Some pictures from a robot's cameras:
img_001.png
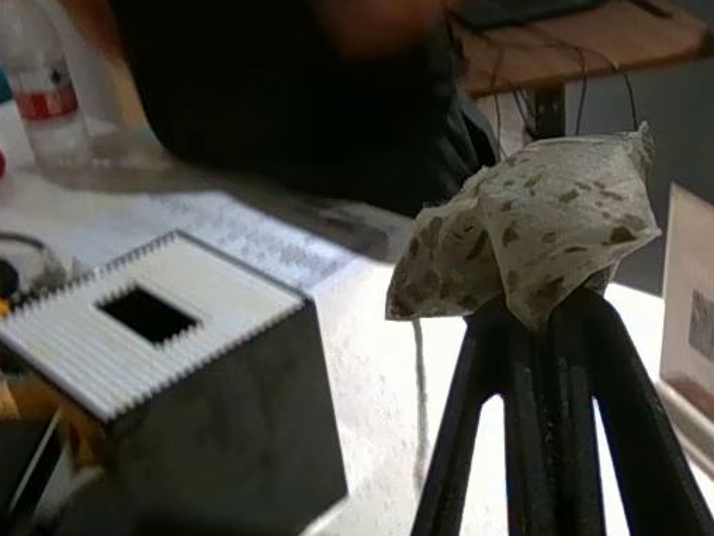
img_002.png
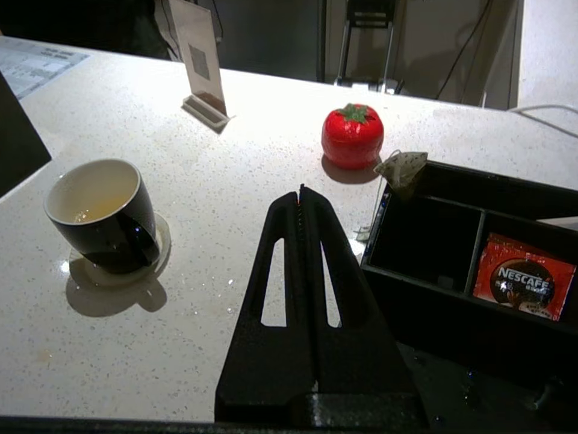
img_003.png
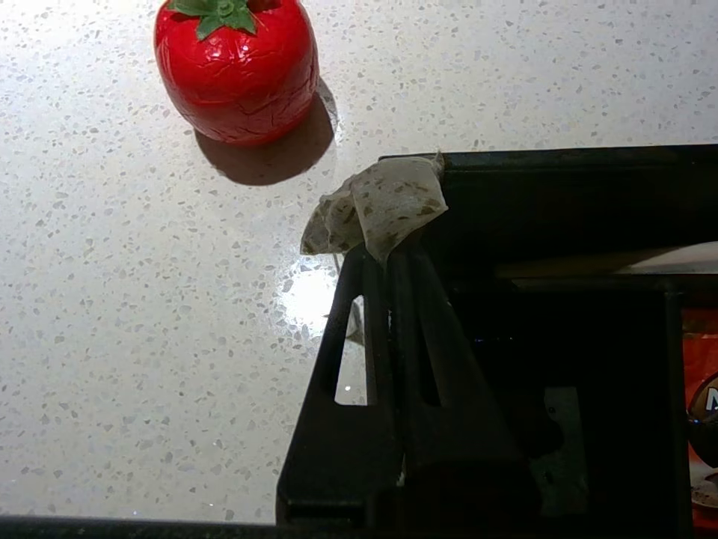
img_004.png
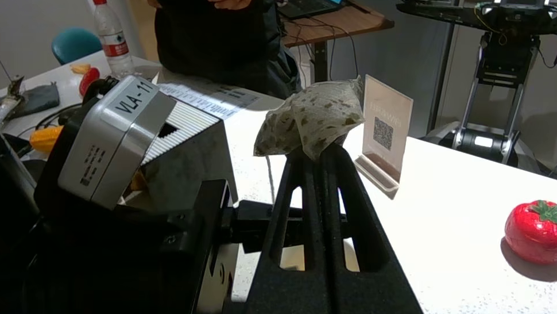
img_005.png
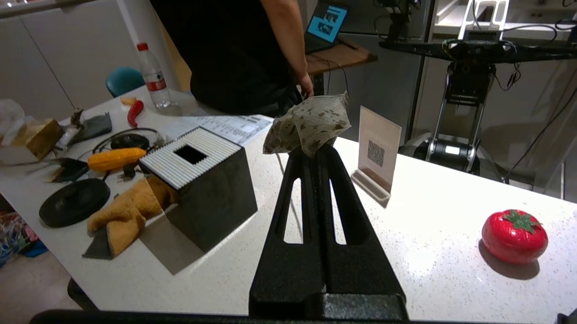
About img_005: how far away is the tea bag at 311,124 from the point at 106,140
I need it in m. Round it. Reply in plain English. The point at 106,140 and the tea bag at 311,124 sit about 0.95 meters from each other.
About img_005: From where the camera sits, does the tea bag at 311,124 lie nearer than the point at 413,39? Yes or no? yes
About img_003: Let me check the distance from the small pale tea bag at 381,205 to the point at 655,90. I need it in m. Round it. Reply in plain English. The estimated distance from the point at 655,90 to the small pale tea bag at 381,205 is 0.21 meters.
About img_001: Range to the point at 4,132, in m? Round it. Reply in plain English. The estimated depth of the point at 4,132 from the camera is 1.21 meters.
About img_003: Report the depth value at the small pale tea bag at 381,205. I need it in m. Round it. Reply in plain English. Relative to the camera, the small pale tea bag at 381,205 sits at a depth of 0.11 meters.
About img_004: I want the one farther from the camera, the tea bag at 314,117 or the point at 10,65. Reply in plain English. Checking the tea bag at 314,117 against the point at 10,65, the farther from the camera turns out to be the point at 10,65.
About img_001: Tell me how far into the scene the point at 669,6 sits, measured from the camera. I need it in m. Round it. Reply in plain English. The photo places the point at 669,6 at a depth of 1.35 meters.
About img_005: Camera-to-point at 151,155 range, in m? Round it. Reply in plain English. The point at 151,155 appears at a camera distance of 0.50 meters.
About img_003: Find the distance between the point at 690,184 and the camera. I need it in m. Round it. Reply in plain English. The camera's distance to the point at 690,184 comes out to 0.14 meters.
